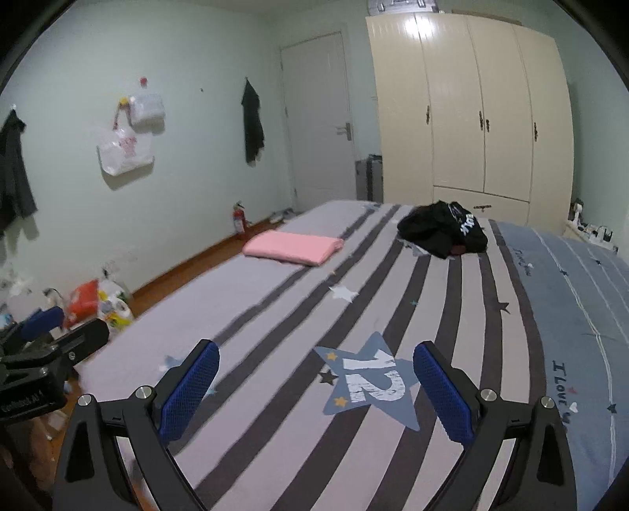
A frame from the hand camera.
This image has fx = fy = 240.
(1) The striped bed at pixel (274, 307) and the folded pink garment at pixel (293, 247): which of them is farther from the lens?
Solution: the folded pink garment
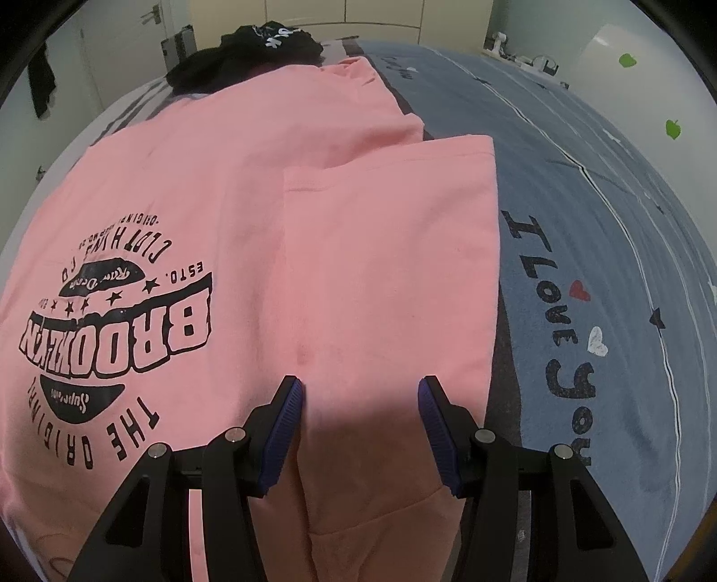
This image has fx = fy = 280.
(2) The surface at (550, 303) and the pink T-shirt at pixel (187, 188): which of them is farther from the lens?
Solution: the pink T-shirt at pixel (187, 188)
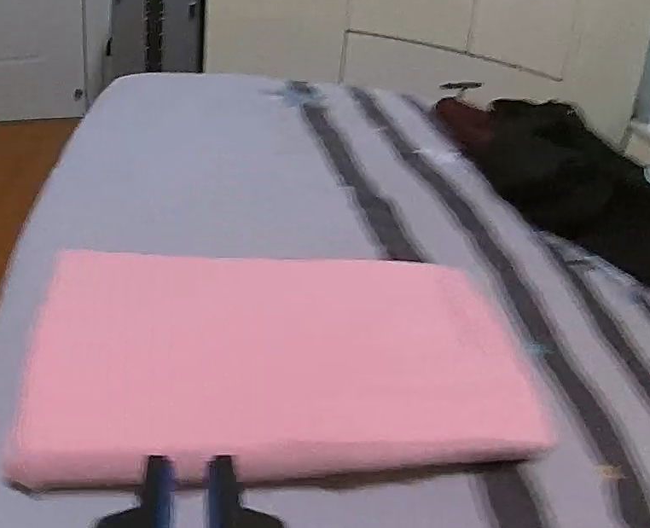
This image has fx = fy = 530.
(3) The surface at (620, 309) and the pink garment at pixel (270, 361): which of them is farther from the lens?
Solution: the surface at (620, 309)
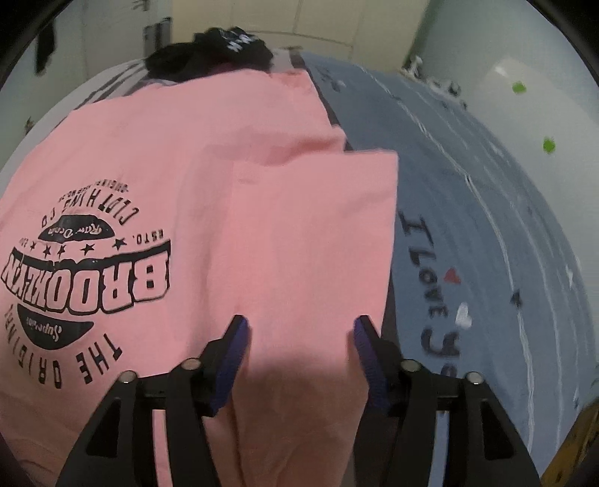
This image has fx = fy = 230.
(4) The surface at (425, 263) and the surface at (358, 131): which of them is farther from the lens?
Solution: the surface at (358, 131)
